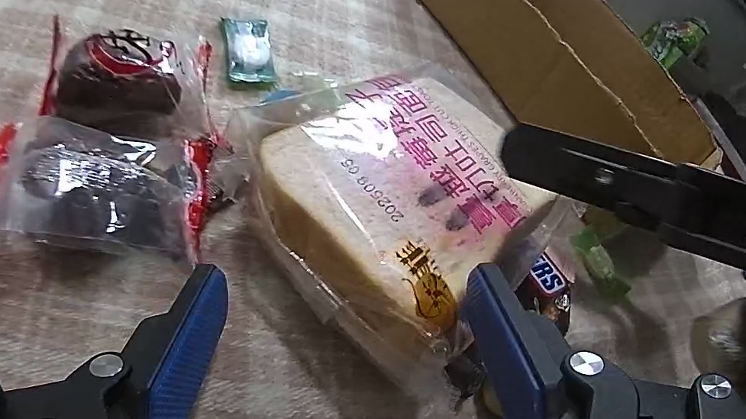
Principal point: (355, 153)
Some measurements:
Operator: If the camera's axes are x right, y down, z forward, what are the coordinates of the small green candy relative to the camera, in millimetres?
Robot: (-47, -47, 215)
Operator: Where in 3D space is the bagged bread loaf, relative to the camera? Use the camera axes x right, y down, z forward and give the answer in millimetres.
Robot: (14, 12, 136)
